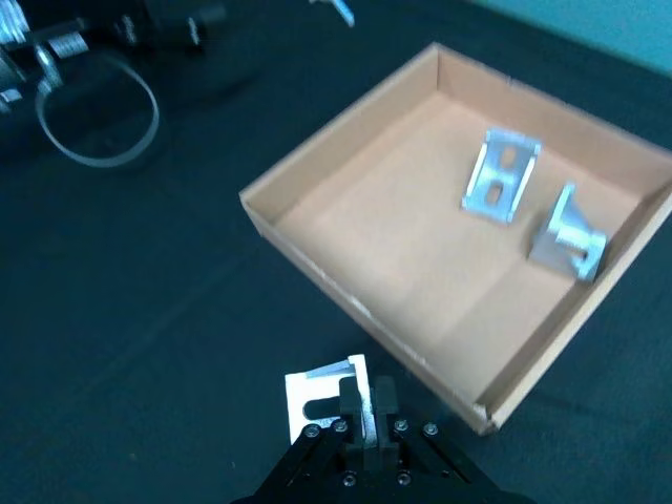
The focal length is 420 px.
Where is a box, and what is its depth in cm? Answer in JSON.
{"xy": [439, 280], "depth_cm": 27.0}
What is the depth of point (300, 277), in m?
0.285
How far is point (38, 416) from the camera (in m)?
0.259
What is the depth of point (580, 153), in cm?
29.4
